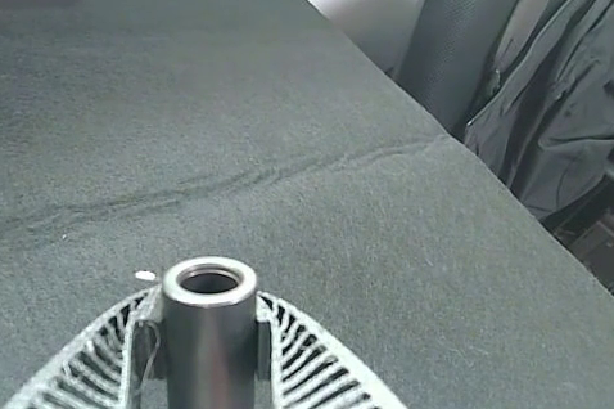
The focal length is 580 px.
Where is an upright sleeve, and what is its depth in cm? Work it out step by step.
Pixel: (211, 359)
Endpoints: (162, 352), (257, 352)
Apparent size = 257 - 162 = 95 px
Actual size: about 2.0 cm
Distance = focal length * actual size / apparent size = 580 * 2.0 / 95 = 12.2 cm
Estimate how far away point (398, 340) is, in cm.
30.5
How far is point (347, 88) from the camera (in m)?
0.493
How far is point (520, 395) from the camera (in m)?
0.308
